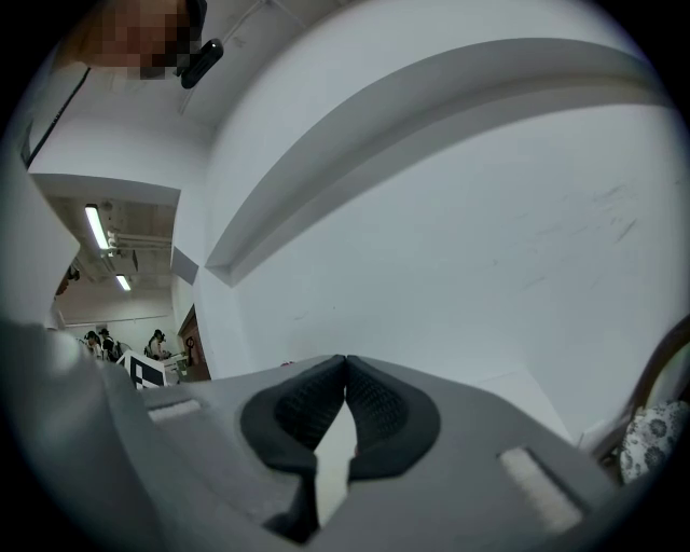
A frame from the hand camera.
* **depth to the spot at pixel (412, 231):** 38 cm
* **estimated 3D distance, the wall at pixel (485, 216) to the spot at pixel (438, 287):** 20 cm
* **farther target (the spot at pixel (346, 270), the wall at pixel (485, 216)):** The spot at pixel (346, 270)
